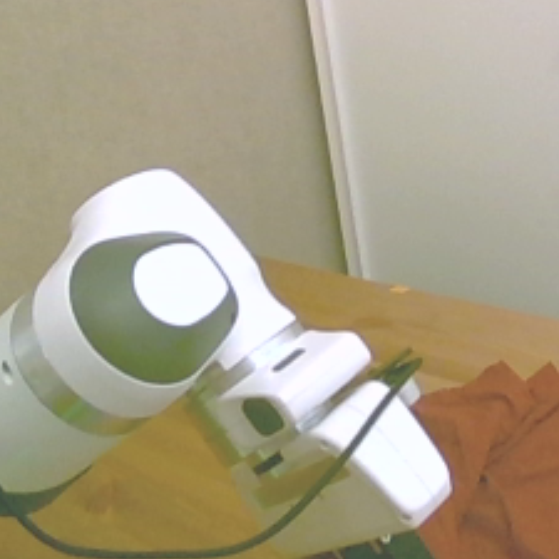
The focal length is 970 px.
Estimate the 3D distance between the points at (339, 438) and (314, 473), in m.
0.07
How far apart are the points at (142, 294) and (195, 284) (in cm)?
3.7
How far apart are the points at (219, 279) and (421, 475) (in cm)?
14.9
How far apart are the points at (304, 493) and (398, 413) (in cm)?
10.2
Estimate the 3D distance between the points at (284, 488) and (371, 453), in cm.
12.5
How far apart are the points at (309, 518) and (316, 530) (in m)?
0.009
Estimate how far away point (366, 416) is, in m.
0.51
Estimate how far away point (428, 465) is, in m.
0.51
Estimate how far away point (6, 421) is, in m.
0.49
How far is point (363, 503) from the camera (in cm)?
52.8
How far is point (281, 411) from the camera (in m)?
0.51
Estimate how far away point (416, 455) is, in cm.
51.2
